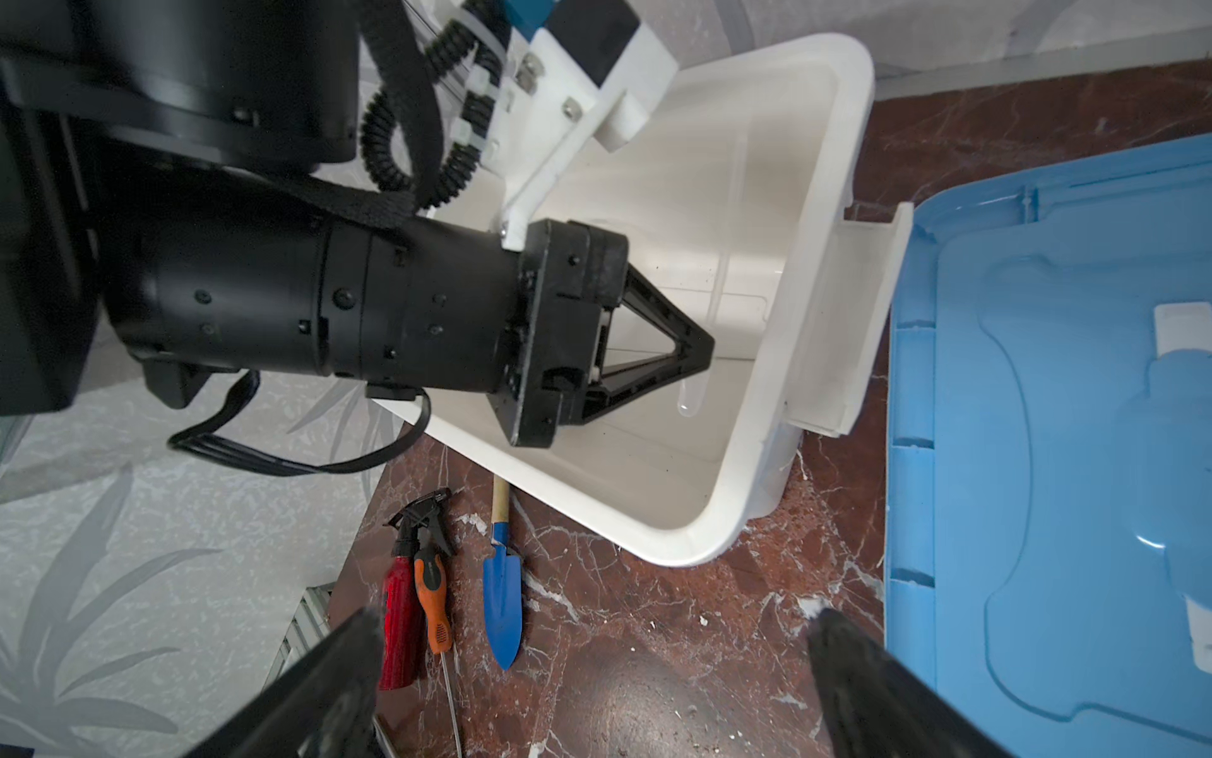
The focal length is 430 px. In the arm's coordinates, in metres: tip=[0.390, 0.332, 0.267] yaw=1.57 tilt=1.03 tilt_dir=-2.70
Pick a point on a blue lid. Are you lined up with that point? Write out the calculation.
Blue lid: pixel (1050, 559)
Going straight down, the gripper lands at: (806, 594)
Gap right in the image ≈ 0.122 m
Gap up in the image ≈ 0.016 m
Image right, in the arm's axes = (cos(yaw), sin(yaw)) = (cos(1.57), sin(1.57)) = (0.001, 1.000)
Image up, in the arm's axes = (-sin(yaw), cos(yaw)) = (-1.000, 0.001)
Move = gap right × image right + gap up × image up = 0.122 × (0.001, 1.000) + 0.016 × (-1.000, 0.001) = (-0.016, 0.122) m
New position = tip + move = (0.390, 0.332) + (-0.016, 0.122) = (0.374, 0.454) m
Distance to move = √((-0.016)² + 0.122²) = 0.123 m
Lined up (within 0.02 m)? 0.123 ≥ 0.02, so no
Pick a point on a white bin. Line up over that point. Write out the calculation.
White bin: pixel (734, 172)
Going straight down, the gripper lands at: (806, 594)
Gap right in the image ≈ 0.024 m (measured in the arm's xy plane; from this camera angle, the point appears left of the landing spot)
Gap up in the image ≈ 0.240 m
Image right, in the arm's axes = (cos(yaw), sin(yaw)) = (cos(1.57), sin(1.57)) = (0.001, 1.000)
Image up, in the arm's axes = (-sin(yaw), cos(yaw)) = (-1.000, 0.001)
Move = gap right × image right + gap up × image up = 0.024 × (0.001, 1.000) + 0.240 × (-1.000, 0.001) = (-0.240, 0.024) m
New position = tip + move = (0.390, 0.332) + (-0.240, 0.024) = (0.150, 0.356) m
Distance to move = √((-0.240)² + 0.024²) = 0.241 m
Already lined up (within 0.02 m)? 0.241 ≥ 0.02, so no
